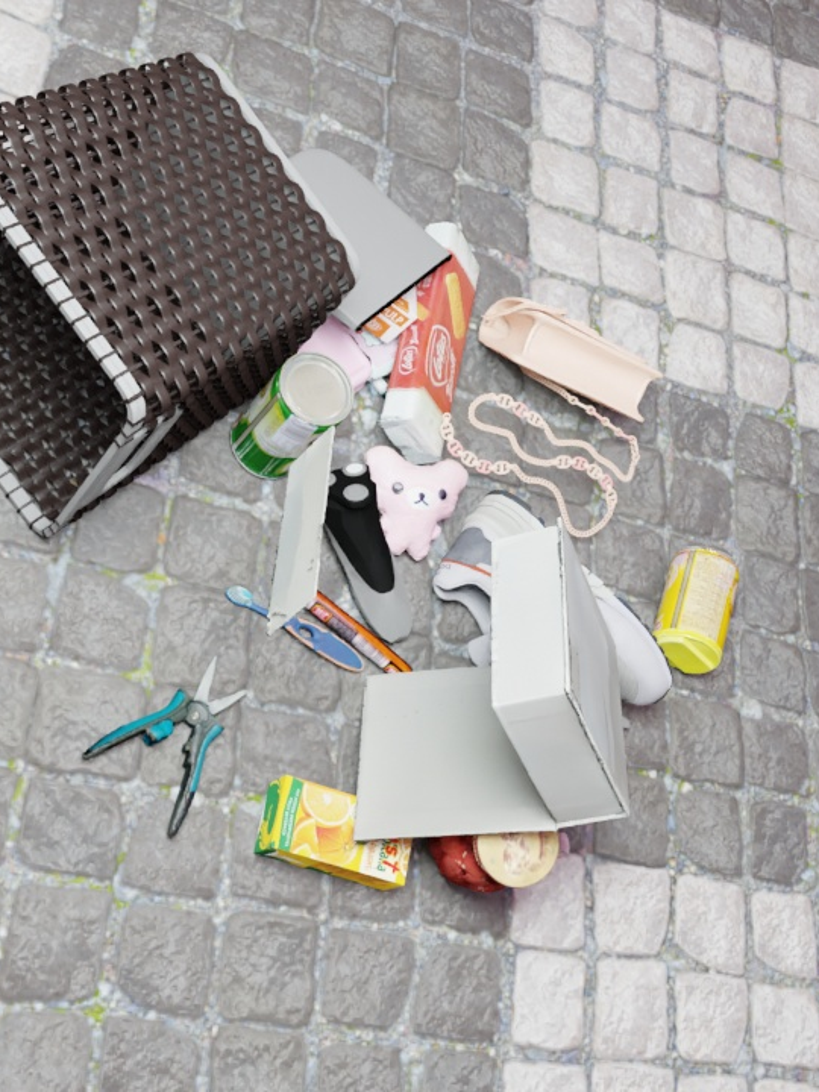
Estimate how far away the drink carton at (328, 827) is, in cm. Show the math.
Edges: (262, 813), (410, 856)
Real size across the line of sight ≈ 12.3 cm
Size in pixels = √((410 − 262)² + (856 − 813)²) = 154 px
Focal length ≈ 1390 px
Depth = focal length × real size / size in pixels = 1390 × 12.3 / 154 = 111.0 cm
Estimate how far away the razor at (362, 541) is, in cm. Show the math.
Edges: (339, 467), (391, 642)
Real size across the line of sight ≈ 15.7 cm
Size in pixels = √((391 − 339)² + (642 − 467)²) = 183 px
Depth = focal length × real size / size in pixels = 1390 × 15.7 / 183 = 119.3 cm
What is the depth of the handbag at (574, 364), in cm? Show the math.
Edges: (444, 414), (617, 506)
Real size across the line of sight ≈ 18.6 cm
Size in pixels = √((617 − 444)² + (506 − 414)²) = 196 px
Depth = focal length × real size / size in pixels = 1390 × 18.6 / 196 = 131.9 cm
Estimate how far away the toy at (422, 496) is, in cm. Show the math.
Edges: (392, 448), (392, 555)
Real size across the line of sight ≈ 9.4 cm
Size in pixels = 555 − 448 = 107 px
Depth = focal length × real size / size in pixels = 1390 × 9.4 / 107 = 122.1 cm
